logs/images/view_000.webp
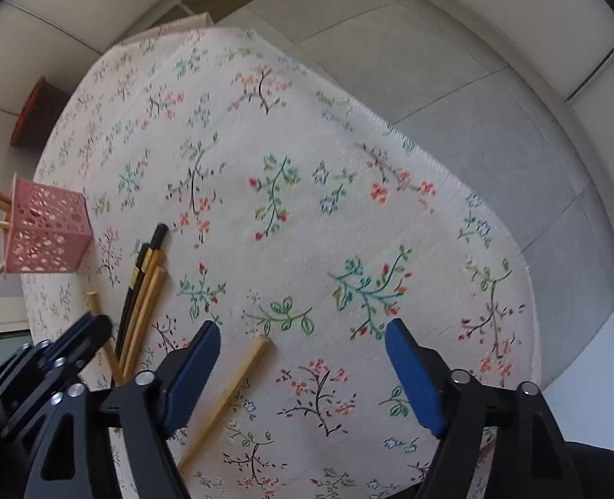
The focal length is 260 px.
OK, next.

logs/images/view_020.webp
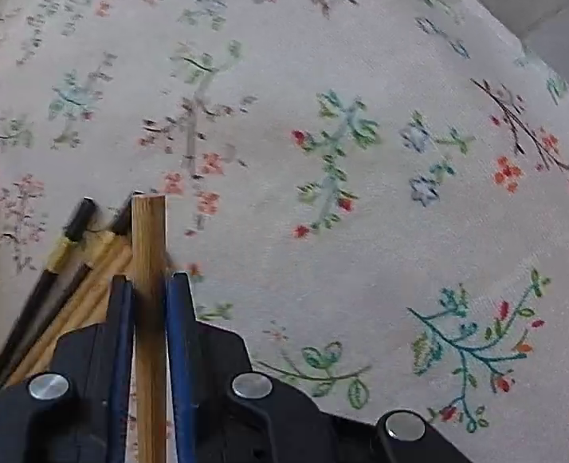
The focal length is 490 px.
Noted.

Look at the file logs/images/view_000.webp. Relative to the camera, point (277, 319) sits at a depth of 15 centimeters.
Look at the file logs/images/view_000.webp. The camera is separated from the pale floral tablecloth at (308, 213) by 15 centimeters.
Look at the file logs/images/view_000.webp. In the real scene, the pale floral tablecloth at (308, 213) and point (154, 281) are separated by 12 centimeters, point to point.
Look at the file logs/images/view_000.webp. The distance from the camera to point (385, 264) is 14 centimeters.
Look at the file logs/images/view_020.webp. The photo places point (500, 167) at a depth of 15 centimeters.
